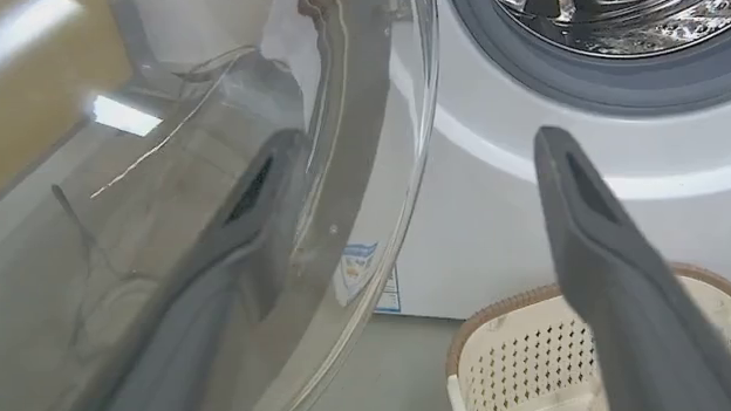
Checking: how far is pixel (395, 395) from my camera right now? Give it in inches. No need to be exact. Roughly 27 inches from the viewpoint.
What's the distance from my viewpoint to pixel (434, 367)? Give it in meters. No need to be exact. Around 0.70 meters.
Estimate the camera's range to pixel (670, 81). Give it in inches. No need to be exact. That's 18 inches.
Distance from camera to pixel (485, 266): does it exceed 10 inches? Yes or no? Yes.
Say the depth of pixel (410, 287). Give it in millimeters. Roughly 681 millimeters from the viewpoint.
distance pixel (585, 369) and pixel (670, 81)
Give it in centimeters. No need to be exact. approx 33 centimeters
